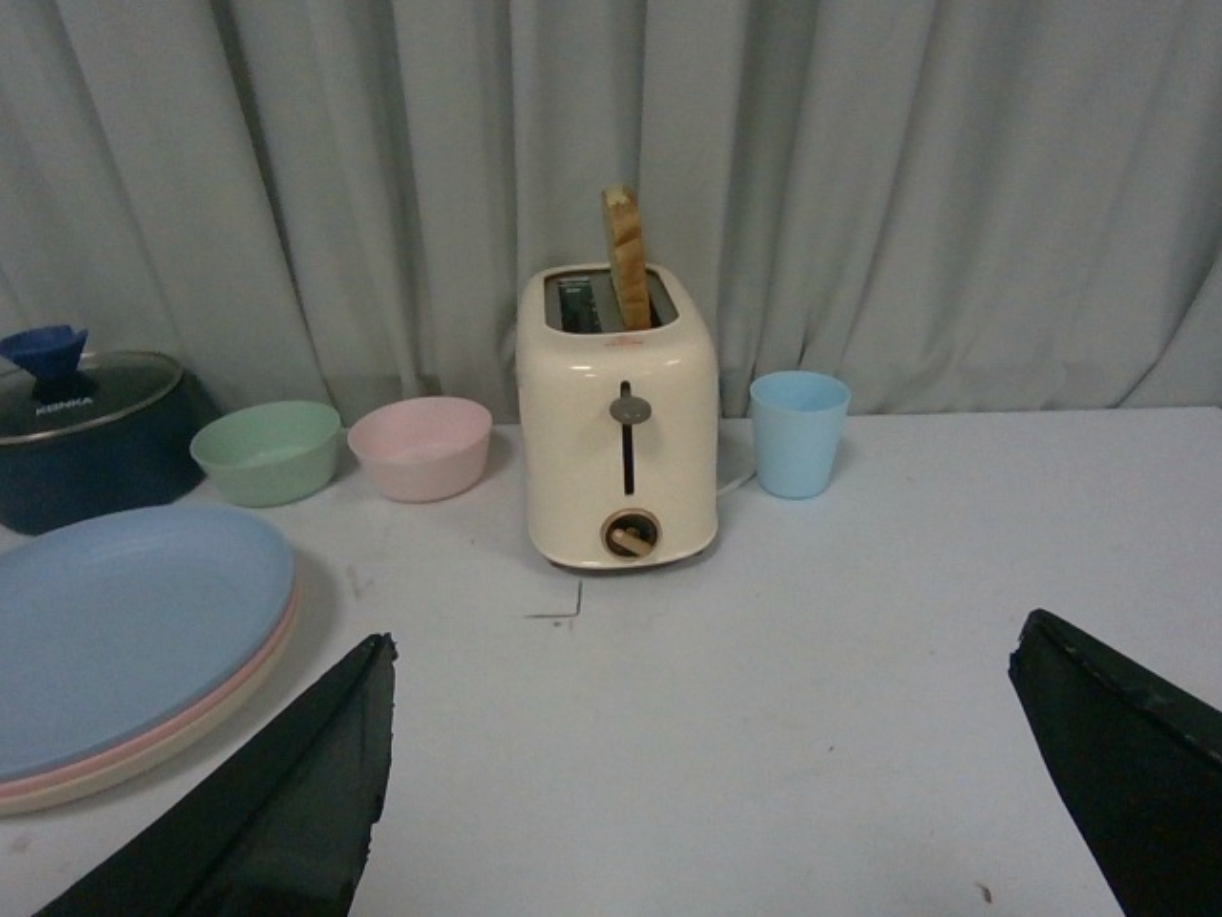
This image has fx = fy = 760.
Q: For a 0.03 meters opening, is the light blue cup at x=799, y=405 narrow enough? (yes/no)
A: no
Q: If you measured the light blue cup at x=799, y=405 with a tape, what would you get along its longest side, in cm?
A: 10.3 centimeters
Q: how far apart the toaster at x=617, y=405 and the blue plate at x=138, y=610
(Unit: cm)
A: 34.5 centimeters
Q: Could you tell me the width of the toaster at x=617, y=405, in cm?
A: 12.6 centimeters
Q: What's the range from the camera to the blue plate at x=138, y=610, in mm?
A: 496 millimeters
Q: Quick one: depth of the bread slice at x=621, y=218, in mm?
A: 498 millimeters
